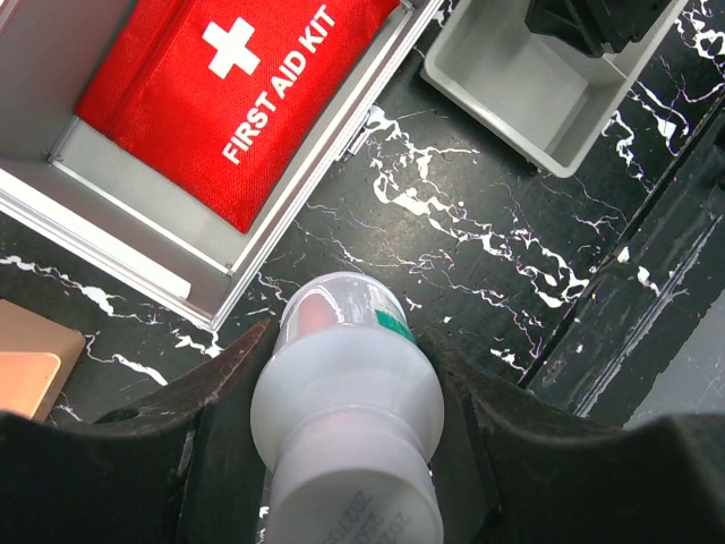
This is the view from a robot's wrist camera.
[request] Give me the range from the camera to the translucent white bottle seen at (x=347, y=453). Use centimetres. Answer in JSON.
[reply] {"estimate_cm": 7.4}
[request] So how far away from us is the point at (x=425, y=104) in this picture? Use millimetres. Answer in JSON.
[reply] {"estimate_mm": 343}
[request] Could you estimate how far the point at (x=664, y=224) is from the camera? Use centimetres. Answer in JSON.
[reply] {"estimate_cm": 40.3}
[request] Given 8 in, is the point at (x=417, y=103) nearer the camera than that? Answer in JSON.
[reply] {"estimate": false}
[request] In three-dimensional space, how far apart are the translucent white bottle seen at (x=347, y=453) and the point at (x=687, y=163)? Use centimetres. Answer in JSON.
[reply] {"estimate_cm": 45.7}
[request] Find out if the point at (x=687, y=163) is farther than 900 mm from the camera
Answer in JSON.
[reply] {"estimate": false}
